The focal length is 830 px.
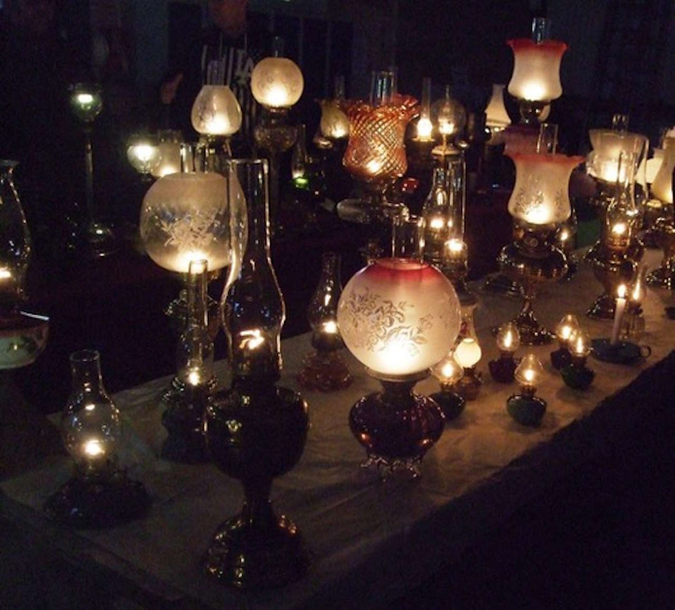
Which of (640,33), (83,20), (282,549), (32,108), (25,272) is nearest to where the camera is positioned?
(282,549)

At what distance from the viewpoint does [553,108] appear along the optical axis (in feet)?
14.9

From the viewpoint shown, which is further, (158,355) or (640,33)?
(640,33)

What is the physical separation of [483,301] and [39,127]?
5.04 feet

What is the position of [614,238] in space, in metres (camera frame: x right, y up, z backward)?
(0.74, 0.18, -2.21)

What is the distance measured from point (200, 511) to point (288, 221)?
1.65 meters

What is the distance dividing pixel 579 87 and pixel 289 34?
9.74 ft

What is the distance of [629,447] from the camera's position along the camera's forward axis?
229 centimetres

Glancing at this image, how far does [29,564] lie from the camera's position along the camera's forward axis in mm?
1189

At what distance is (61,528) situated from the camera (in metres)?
1.14

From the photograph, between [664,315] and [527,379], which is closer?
[527,379]

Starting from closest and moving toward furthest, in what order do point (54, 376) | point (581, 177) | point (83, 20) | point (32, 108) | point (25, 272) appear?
point (25, 272), point (54, 376), point (32, 108), point (581, 177), point (83, 20)

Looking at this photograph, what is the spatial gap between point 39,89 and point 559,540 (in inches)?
81.9

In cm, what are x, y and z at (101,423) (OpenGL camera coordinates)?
(-34, -17, -121)

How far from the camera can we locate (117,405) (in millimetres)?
1520

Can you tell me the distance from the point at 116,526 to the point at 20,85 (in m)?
1.98

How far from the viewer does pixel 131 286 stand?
2.17m

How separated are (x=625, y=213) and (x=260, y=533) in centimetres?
149

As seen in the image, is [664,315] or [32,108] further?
[32,108]

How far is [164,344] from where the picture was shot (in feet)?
7.85

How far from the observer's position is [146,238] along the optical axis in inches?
59.1

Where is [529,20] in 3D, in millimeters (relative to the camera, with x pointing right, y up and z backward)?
(1651, 2442, -7145)

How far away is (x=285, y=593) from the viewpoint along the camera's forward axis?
1.02 metres
